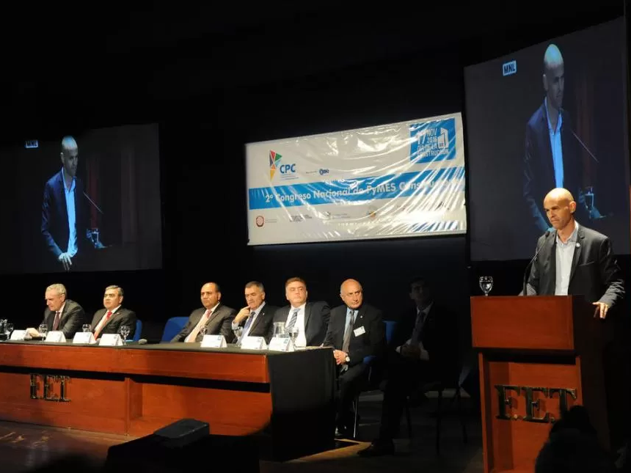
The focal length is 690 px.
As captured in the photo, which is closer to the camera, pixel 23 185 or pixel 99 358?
pixel 99 358

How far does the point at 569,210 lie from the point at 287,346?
1859 mm

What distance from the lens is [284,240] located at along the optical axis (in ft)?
22.0

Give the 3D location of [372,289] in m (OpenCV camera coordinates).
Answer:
(0.52, 0.49, 6.39)

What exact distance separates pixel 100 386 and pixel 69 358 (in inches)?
12.8

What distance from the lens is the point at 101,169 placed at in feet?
24.7

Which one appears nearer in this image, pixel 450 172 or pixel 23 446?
pixel 23 446

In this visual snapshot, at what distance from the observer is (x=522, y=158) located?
490cm

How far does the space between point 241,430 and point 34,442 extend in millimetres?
1573

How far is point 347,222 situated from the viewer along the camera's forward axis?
635 cm

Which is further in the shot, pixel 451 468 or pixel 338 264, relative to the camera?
pixel 338 264

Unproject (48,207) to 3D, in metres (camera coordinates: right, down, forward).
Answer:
(-2.97, -0.32, 7.73)

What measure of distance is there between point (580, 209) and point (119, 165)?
4872 millimetres

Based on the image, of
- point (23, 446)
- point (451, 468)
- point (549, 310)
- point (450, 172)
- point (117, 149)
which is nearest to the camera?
point (549, 310)

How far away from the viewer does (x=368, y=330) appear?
4946 millimetres

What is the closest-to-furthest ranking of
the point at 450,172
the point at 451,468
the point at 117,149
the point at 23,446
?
the point at 451,468 → the point at 23,446 → the point at 450,172 → the point at 117,149

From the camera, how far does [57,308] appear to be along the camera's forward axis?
6.44 metres

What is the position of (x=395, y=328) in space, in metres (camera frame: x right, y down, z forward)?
(0.61, 0.70, 5.27)

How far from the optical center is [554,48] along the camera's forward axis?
15.3 feet

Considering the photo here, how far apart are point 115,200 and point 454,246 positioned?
12.0ft

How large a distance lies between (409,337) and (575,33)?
2417 millimetres

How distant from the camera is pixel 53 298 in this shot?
6372mm

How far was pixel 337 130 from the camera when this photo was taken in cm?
648
